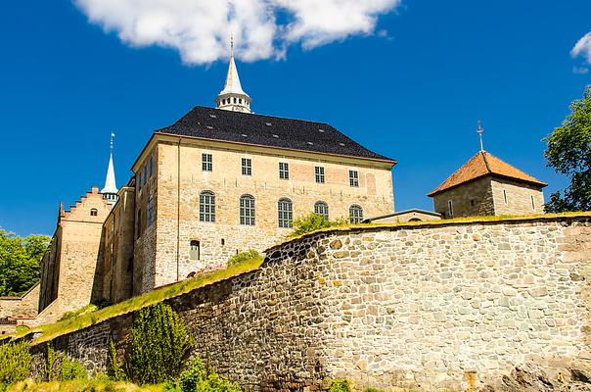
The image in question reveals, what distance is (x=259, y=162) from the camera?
42.1 metres

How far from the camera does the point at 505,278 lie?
18.3 m

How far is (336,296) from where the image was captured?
59.3ft

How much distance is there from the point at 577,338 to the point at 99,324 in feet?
60.2

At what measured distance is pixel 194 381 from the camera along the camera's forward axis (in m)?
20.7

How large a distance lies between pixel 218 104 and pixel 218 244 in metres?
41.0

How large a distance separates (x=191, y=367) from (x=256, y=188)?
20.8m

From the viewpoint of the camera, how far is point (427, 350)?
17484 mm

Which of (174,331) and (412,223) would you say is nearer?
(412,223)

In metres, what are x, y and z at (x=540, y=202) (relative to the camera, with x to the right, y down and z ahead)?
(13.97, 0.36, 36.09)

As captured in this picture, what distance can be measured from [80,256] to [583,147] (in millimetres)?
39108

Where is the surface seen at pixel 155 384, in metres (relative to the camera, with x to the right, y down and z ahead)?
(-4.98, 6.68, 22.47)

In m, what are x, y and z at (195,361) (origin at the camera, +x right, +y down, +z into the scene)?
(-3.42, 5.63, 21.61)

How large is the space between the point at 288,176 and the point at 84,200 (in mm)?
21356

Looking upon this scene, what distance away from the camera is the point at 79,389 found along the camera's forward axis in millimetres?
24203

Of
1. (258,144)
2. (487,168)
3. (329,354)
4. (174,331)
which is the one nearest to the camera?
(329,354)

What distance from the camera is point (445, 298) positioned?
18.0 m

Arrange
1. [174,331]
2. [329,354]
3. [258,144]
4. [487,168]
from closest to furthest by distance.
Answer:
1. [329,354]
2. [174,331]
3. [487,168]
4. [258,144]

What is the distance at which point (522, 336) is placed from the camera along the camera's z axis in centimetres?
1784

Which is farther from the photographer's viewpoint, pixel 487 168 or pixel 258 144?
pixel 258 144

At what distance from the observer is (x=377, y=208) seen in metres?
44.4

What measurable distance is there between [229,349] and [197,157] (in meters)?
21.3

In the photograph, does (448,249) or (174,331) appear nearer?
(448,249)
